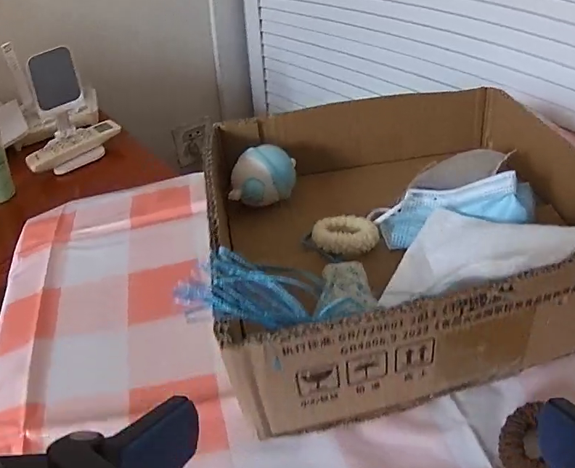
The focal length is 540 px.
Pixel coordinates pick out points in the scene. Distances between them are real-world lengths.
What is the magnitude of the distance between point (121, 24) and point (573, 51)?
0.75 metres

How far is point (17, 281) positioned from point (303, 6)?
0.66 m

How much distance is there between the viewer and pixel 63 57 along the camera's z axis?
2.151ft

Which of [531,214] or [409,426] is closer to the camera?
[409,426]

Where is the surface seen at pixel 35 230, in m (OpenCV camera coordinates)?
(-0.235, -0.007, 0.466)

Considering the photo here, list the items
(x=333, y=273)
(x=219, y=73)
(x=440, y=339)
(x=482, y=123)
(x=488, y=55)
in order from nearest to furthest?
(x=440, y=339) → (x=333, y=273) → (x=482, y=123) → (x=488, y=55) → (x=219, y=73)

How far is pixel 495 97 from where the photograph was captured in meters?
0.45

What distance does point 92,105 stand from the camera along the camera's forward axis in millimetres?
790

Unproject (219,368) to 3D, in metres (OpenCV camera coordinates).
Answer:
(-0.042, 0.081, 0.321)

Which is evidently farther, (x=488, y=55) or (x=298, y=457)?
(x=488, y=55)

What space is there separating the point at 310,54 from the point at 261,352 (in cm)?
76.6

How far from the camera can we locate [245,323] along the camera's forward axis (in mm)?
247

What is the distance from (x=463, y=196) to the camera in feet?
1.17

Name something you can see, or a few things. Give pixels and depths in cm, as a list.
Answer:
- shallow cardboard box (535, 328): 26.0 cm
- brown scrunchie (520, 445): 23.5 cm
- cream scrunchie (346, 234): 34.9 cm
- white cloth (477, 252): 29.8 cm
- wooden nightstand (12, 208): 62.0 cm
- blue tassel (245, 292): 25.4 cm

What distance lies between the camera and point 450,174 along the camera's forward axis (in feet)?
1.24

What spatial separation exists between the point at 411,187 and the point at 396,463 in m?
0.21

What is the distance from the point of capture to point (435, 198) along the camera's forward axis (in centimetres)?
36.9

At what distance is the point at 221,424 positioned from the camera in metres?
0.29
